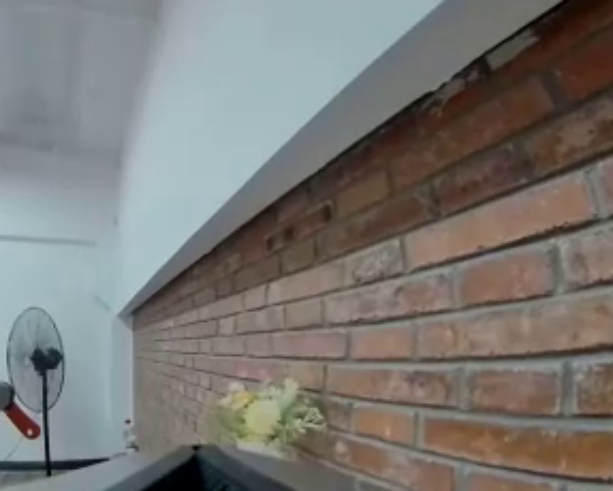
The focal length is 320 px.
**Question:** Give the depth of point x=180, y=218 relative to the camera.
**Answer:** 88.4 centimetres

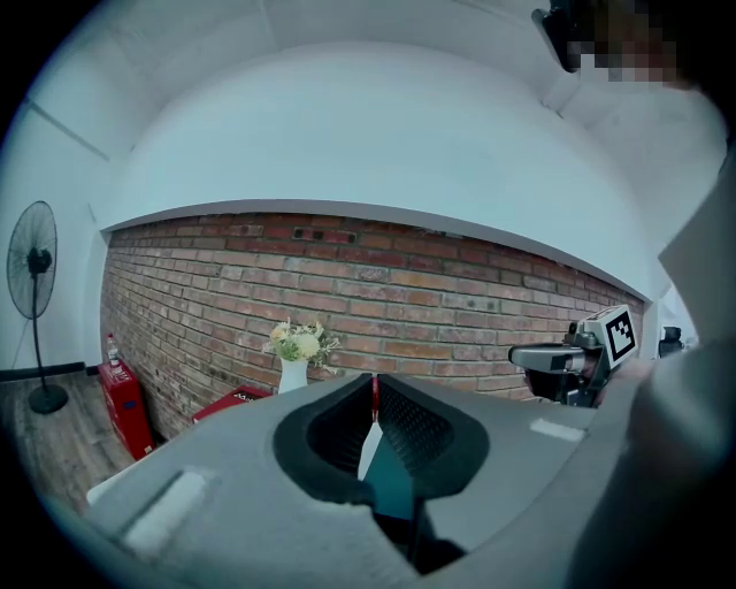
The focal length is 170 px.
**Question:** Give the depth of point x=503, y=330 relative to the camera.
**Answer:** 55.3 centimetres

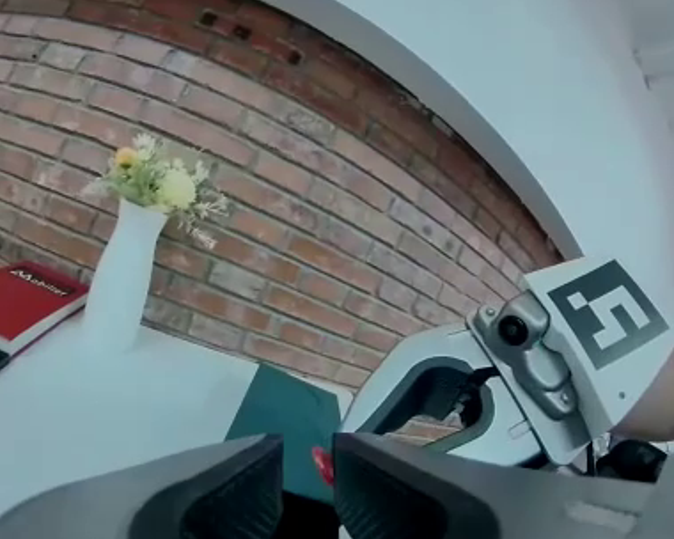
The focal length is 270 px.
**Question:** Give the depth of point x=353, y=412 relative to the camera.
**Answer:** 13.7 centimetres

